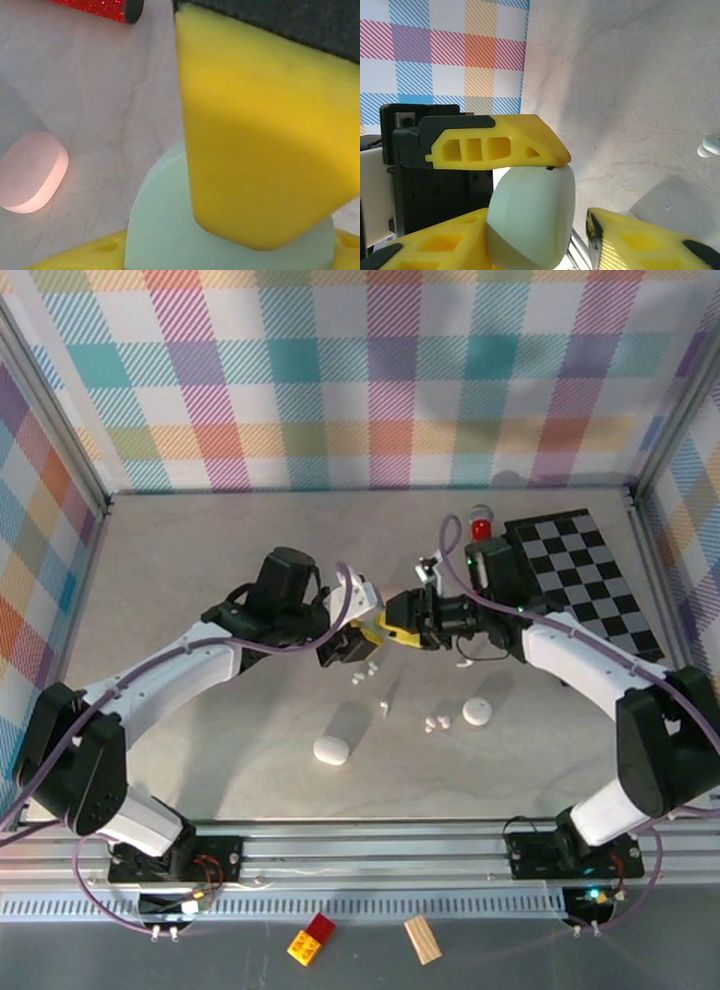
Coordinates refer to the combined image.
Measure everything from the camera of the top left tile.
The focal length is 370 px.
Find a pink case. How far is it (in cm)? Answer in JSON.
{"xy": [27, 172], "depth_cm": 26.1}
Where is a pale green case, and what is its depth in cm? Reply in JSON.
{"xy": [163, 252], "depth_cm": 6.5}
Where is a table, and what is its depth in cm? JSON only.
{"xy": [116, 102], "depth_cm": 31.7}
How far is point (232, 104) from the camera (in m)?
0.04
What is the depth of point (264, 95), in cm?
4.2
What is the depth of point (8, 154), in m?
0.27
